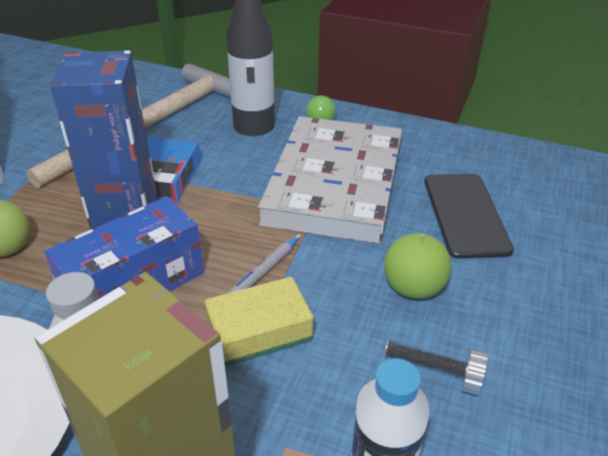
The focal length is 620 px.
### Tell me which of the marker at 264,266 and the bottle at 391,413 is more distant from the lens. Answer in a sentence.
It's the marker.

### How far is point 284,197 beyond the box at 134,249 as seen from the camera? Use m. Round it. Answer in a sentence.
Point 284,197 sits 0.13 m further back.

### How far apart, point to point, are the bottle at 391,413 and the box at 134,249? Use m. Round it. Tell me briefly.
Around 0.29 m.

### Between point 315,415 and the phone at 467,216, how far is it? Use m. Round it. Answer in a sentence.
It comes to 0.32 m.

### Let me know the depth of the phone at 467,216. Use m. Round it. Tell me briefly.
Estimated at 0.72 m.

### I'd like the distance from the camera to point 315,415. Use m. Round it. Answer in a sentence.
It's 0.53 m away.

